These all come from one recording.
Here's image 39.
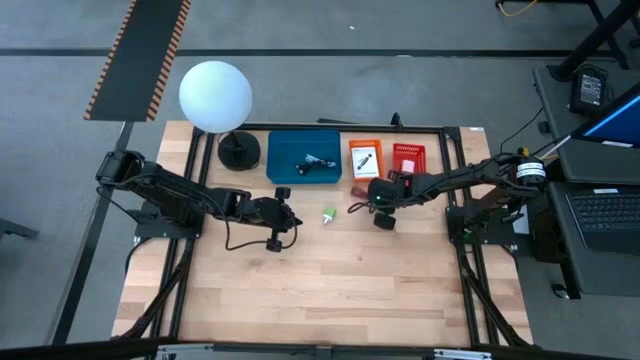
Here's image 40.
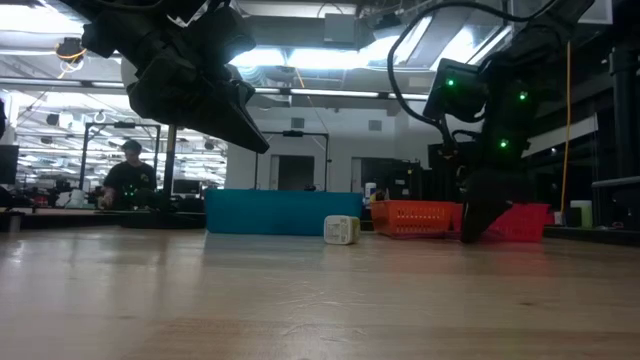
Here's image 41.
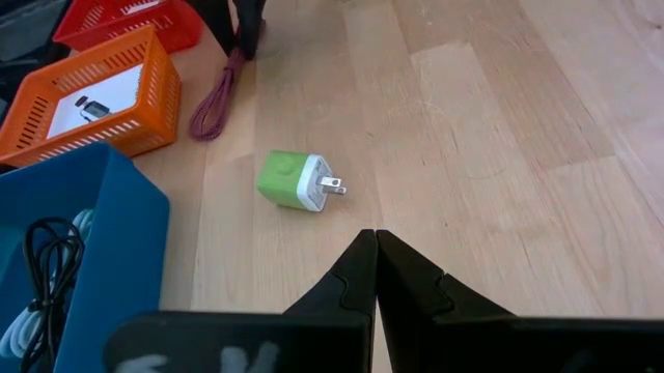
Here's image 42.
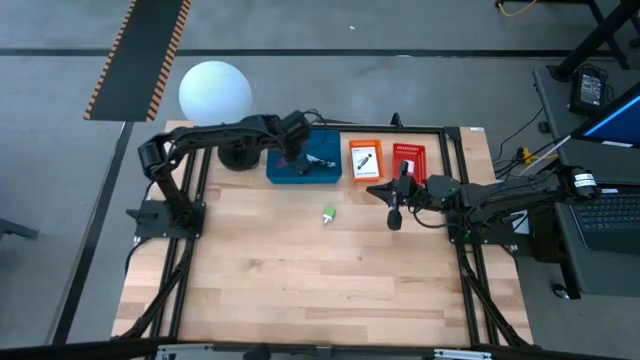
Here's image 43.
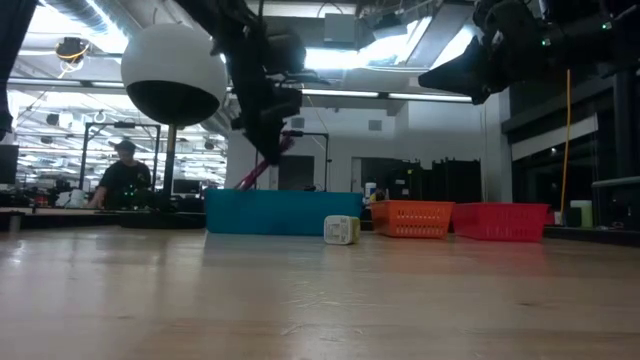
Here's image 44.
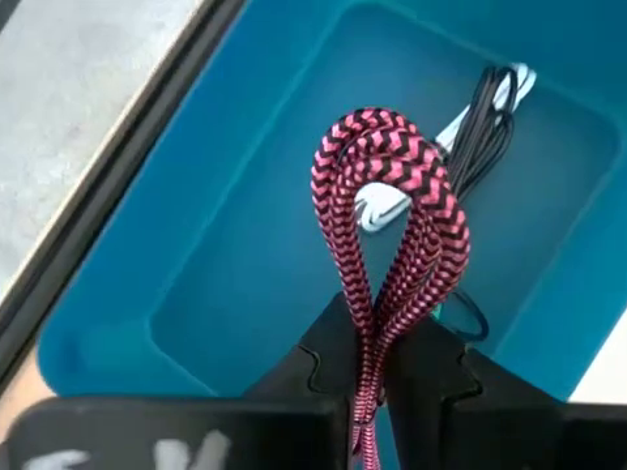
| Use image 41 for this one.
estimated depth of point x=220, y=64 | 13.7 inches |
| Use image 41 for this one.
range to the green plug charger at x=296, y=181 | 8.4 inches |
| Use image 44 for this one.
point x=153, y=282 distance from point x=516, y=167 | 8.0 inches |
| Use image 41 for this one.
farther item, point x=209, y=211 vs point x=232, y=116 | Point x=232, y=116 |
